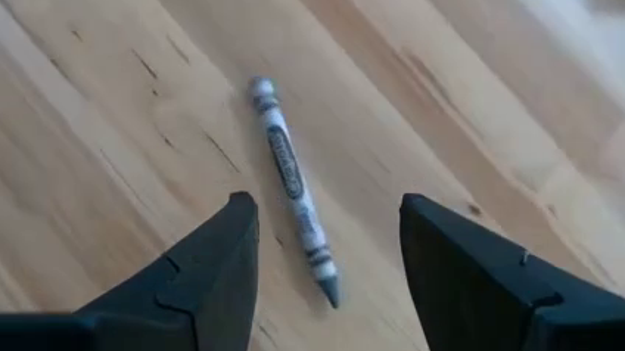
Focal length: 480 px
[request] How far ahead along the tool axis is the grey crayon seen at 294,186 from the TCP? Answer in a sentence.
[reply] Moving straight along its axis, the tool tip reaches the level of the grey crayon seen at 294,186 after 0.068 m.
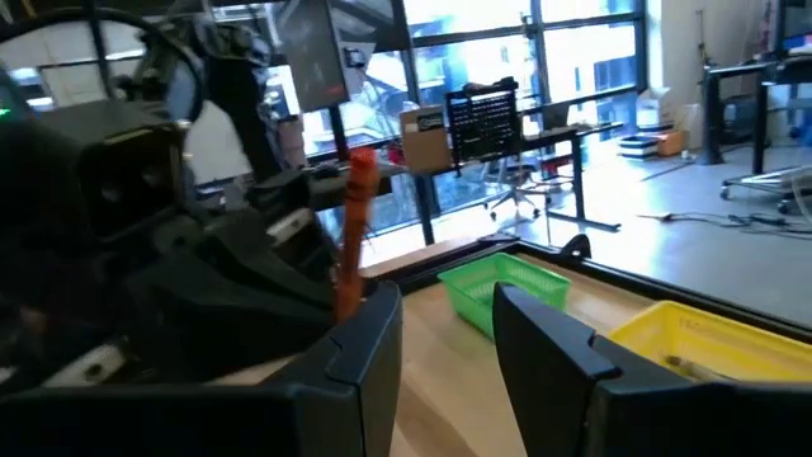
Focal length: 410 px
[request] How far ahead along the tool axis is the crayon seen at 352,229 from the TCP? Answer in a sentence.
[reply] Moving straight along its axis, the tool tip reaches the level of the crayon seen at 352,229 after 0.031 m.
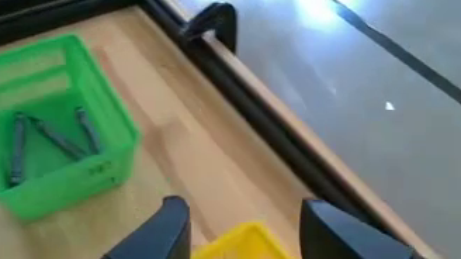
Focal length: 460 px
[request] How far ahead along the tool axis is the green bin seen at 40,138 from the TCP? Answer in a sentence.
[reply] Moving straight along its axis, the tool tip reaches the level of the green bin seen at 40,138 after 0.279 m.
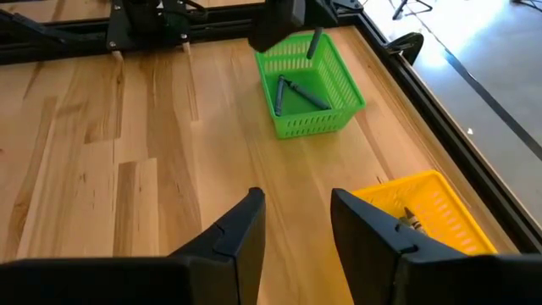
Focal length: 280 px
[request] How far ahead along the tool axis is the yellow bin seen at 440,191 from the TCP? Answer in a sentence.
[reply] Moving straight along its axis, the tool tip reaches the level of the yellow bin seen at 440,191 after 0.143 m.
